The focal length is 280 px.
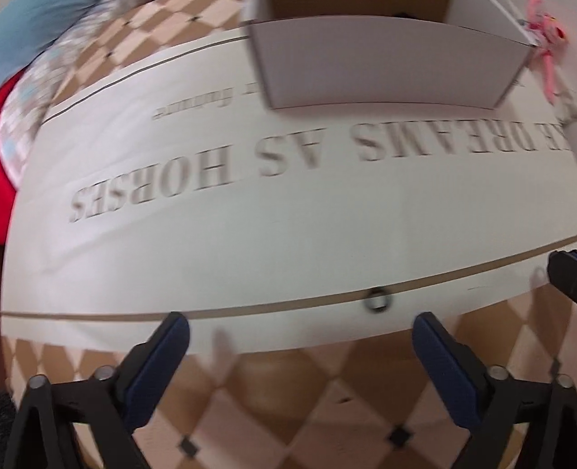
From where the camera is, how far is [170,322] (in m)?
0.105

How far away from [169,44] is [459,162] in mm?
286

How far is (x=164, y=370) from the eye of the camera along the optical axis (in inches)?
3.48

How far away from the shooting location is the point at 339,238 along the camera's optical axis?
0.476 feet

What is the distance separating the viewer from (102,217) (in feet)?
0.553

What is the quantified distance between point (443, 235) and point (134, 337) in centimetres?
19.2

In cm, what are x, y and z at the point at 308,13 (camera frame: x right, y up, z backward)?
(1.5, 19.8, -19.0)

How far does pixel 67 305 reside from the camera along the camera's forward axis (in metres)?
0.154

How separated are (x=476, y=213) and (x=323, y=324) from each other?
0.367 feet

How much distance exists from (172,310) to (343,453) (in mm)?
124

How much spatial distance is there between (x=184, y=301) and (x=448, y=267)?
5.80 inches

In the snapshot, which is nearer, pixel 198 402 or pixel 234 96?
pixel 198 402

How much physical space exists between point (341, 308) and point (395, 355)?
1.52 inches

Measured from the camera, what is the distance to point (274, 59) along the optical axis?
0.130m

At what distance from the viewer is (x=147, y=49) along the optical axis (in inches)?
8.76

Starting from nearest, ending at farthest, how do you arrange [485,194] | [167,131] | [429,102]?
[485,194]
[429,102]
[167,131]

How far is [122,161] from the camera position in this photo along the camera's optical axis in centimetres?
17.9

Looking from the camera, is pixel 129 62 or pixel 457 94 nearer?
pixel 457 94

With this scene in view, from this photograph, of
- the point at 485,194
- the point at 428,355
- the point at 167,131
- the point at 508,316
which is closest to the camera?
the point at 428,355

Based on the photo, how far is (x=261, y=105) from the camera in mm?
176

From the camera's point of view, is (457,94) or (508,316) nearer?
(508,316)

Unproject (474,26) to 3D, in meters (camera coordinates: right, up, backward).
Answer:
(0.151, 0.172, -0.139)

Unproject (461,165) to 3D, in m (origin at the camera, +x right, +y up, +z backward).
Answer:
(0.110, 0.044, -0.147)
